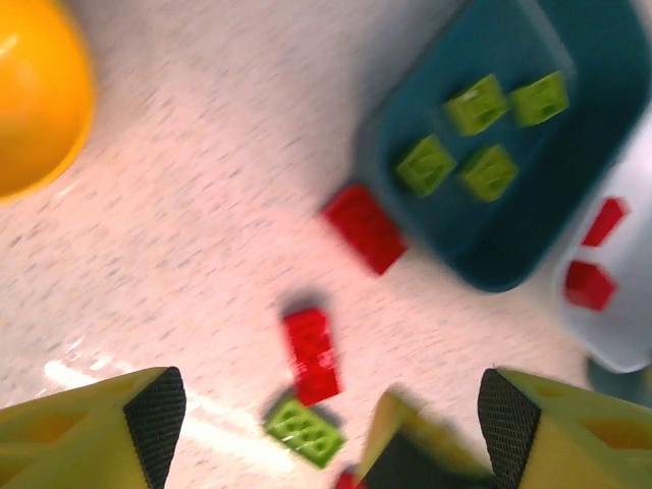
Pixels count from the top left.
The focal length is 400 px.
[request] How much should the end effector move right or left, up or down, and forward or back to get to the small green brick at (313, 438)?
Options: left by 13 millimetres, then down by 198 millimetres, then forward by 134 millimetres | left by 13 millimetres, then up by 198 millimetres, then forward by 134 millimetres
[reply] left by 13 millimetres, then down by 198 millimetres, then forward by 134 millimetres
